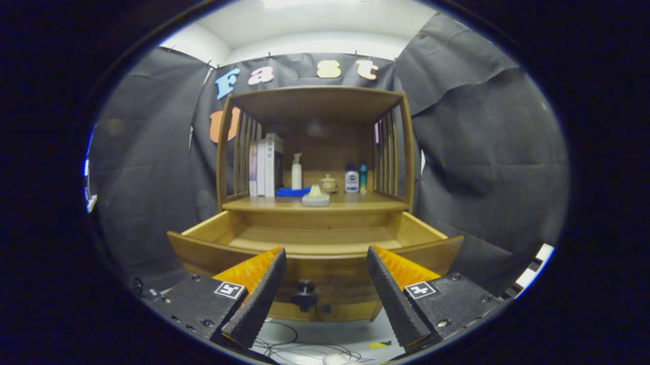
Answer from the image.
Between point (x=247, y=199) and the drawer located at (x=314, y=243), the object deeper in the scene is point (x=247, y=199).
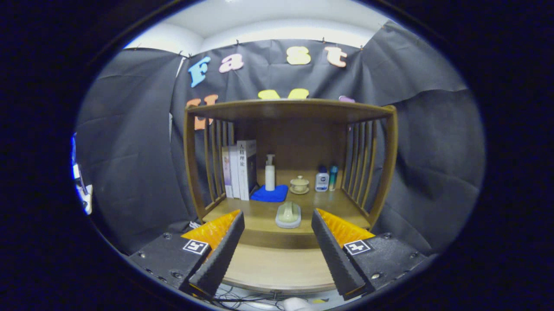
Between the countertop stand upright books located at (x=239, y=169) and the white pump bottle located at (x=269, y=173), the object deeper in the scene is the white pump bottle.
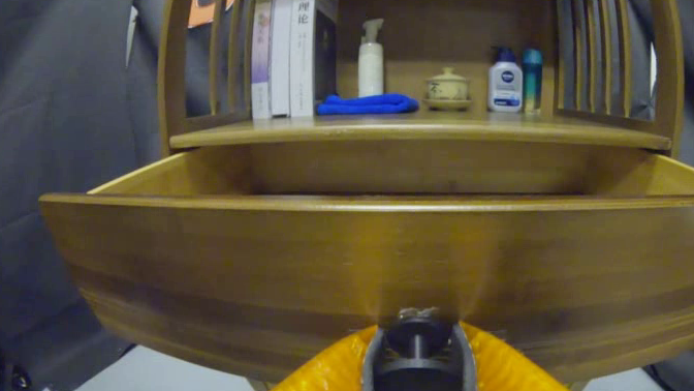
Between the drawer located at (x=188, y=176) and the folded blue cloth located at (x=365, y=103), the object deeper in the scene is the folded blue cloth.
